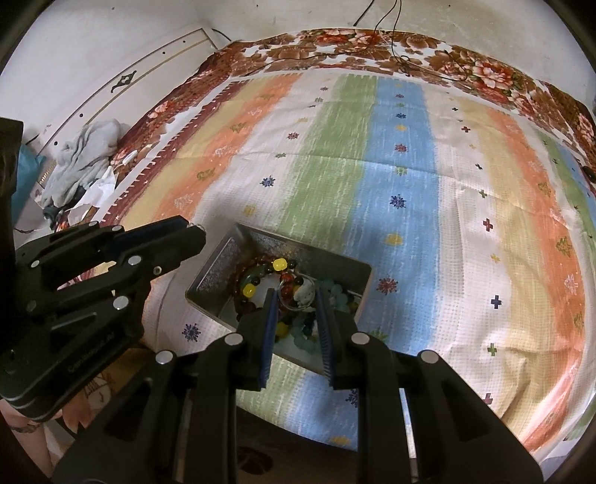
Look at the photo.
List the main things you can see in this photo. A grey box holding beaded jewelry, a striped cloth, a floral fabric border, some crumpled grey cloth, and black gripper parts are in view.
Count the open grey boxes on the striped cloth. One box
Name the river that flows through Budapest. The Danube flows through Budapest.
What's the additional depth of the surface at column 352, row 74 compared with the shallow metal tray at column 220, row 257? about 297 millimeters
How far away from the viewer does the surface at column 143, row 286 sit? about 83 millimeters
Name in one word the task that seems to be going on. Sorting
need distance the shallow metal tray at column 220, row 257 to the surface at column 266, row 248 about 50 millimeters
